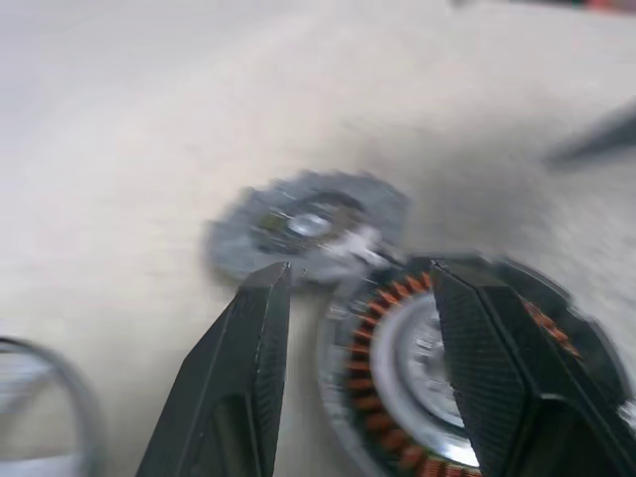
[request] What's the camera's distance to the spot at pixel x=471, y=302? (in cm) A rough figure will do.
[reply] About 8 cm.
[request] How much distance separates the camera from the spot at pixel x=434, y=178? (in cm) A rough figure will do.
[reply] About 21 cm.
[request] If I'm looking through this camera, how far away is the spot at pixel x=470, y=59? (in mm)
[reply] About 320 mm.
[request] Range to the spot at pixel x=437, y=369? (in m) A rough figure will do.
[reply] About 0.12 m.
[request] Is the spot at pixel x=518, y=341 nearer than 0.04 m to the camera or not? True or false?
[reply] False.
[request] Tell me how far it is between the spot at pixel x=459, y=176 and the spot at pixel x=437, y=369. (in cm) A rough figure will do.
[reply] About 13 cm.
